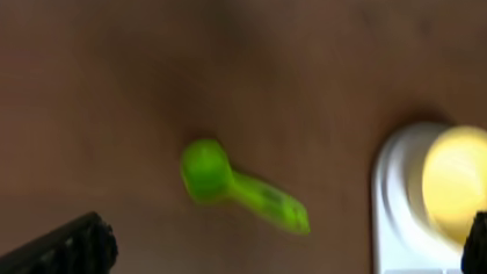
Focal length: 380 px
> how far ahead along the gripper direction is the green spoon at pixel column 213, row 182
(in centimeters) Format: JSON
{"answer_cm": 23.6}
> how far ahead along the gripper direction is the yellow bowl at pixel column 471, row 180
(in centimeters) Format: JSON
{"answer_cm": 27.3}
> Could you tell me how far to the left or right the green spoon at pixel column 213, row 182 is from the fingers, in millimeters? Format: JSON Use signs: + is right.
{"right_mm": -79}
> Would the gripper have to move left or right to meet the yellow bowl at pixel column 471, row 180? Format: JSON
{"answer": "right"}
